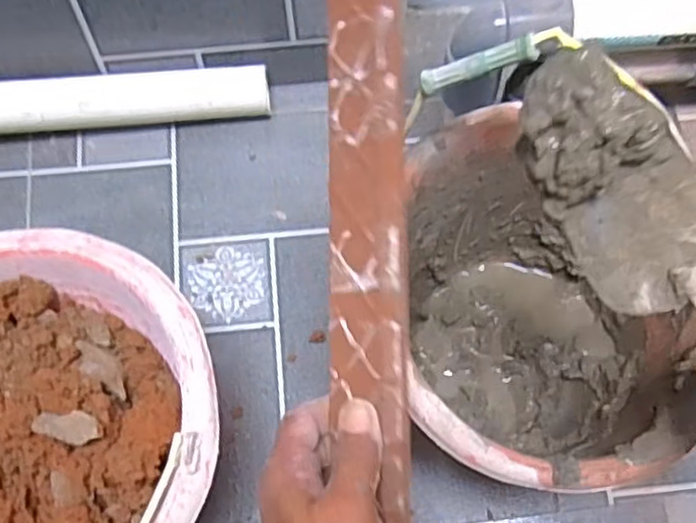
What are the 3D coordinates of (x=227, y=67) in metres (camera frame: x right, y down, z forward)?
(-0.122, -0.189, 0.755)

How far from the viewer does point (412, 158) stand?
1.754 feet

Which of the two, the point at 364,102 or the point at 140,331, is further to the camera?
the point at 140,331

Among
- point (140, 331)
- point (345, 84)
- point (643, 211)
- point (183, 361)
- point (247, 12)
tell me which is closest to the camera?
point (643, 211)

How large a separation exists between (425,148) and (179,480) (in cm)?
30.1

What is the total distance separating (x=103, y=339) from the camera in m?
0.548

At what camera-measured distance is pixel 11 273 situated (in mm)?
532

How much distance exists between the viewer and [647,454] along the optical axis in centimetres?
43.4

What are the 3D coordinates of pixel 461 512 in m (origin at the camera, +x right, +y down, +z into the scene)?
(0.106, 0.234, 0.593)

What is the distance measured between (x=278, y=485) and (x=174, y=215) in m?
0.459

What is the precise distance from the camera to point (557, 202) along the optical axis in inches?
13.45

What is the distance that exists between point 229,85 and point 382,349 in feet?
1.582

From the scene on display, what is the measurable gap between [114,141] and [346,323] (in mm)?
499

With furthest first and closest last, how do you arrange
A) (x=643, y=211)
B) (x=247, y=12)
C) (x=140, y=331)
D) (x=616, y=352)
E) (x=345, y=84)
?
(x=247, y=12) → (x=616, y=352) → (x=140, y=331) → (x=345, y=84) → (x=643, y=211)

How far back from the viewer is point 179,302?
19.27 inches

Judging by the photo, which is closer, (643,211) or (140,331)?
(643,211)

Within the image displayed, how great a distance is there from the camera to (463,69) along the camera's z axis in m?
0.463

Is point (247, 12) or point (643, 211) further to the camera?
point (247, 12)

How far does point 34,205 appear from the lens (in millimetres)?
745

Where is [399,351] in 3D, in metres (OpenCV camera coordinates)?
(0.028, 0.049, 0.354)

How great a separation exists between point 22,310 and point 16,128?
0.288 metres

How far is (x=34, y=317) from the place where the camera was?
21.18 inches
